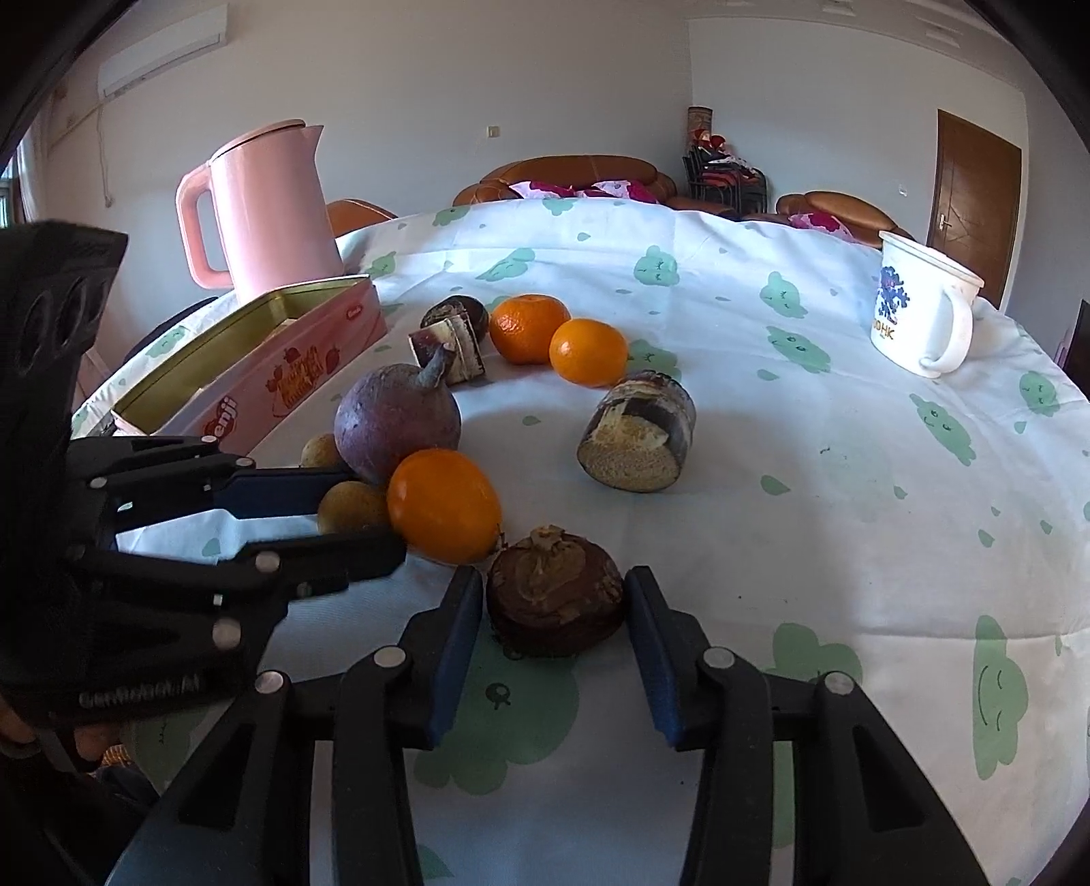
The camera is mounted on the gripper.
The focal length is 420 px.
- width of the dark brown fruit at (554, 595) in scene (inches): 1.5
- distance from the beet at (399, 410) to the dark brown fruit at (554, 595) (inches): 3.3
